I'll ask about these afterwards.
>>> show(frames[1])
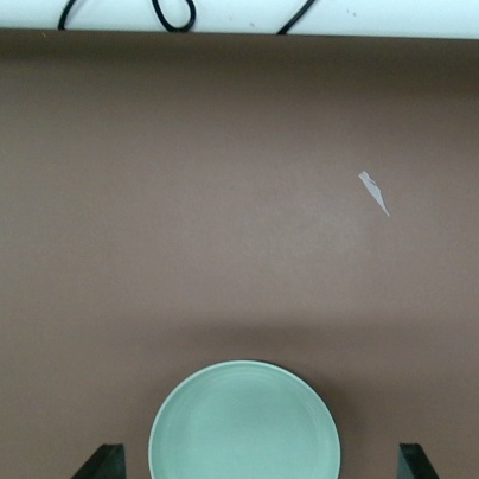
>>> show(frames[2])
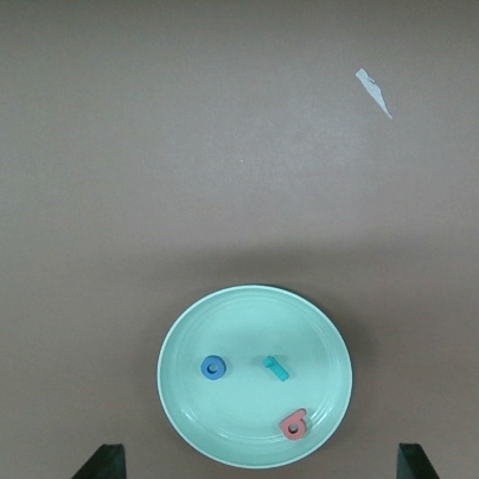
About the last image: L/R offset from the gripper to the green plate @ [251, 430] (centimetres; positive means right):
-3
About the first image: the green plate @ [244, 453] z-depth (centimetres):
49
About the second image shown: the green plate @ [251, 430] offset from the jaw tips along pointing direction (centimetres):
32
